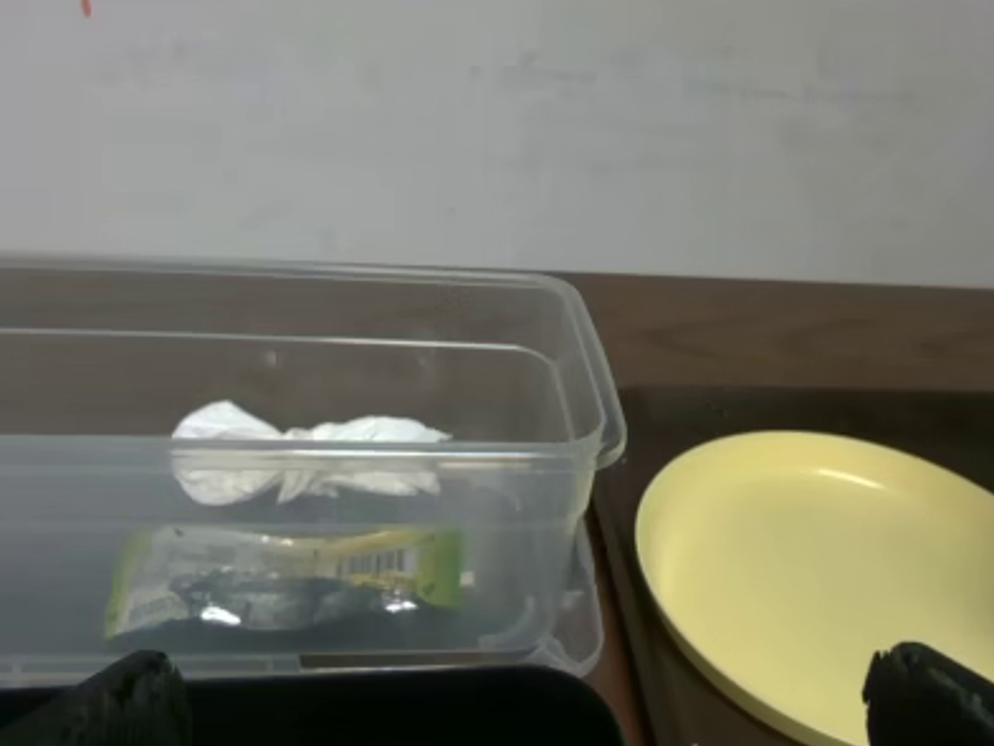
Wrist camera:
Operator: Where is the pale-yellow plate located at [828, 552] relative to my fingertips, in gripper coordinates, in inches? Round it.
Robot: right by 5, down by 6, forward by 9
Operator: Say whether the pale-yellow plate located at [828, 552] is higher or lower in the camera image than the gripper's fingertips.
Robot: higher
